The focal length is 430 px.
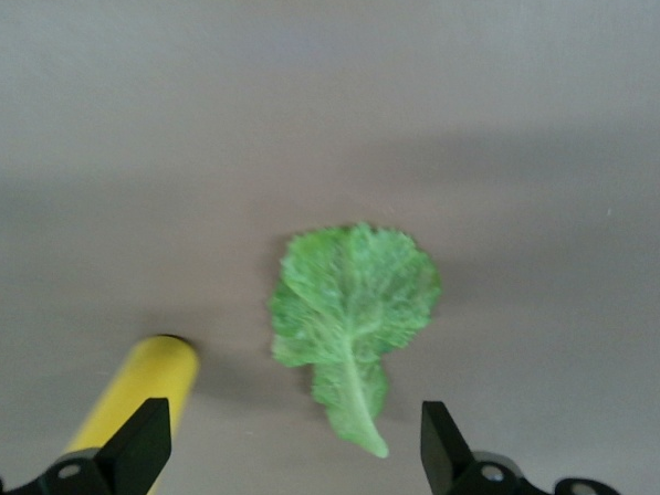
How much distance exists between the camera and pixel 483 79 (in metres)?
0.257

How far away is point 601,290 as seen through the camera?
314mm

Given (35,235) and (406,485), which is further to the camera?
(406,485)

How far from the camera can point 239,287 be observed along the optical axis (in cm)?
29.6

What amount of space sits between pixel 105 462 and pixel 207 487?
29.4 cm

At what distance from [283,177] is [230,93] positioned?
58 mm

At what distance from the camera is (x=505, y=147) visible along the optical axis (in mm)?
273

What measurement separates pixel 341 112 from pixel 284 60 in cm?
4.4

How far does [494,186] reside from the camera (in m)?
0.281

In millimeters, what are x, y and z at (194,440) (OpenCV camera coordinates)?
(-110, 157, 342)

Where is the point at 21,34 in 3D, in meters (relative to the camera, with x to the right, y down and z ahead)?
(-0.170, -0.117, 0.235)

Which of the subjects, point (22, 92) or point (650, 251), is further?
point (650, 251)

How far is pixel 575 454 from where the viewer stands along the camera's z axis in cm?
37.4

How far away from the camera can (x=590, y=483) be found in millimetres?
97

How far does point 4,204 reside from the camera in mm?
267

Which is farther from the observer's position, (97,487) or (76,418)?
(76,418)

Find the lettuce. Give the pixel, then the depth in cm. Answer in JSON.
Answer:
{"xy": [353, 297], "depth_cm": 28.3}

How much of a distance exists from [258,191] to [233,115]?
0.048 meters
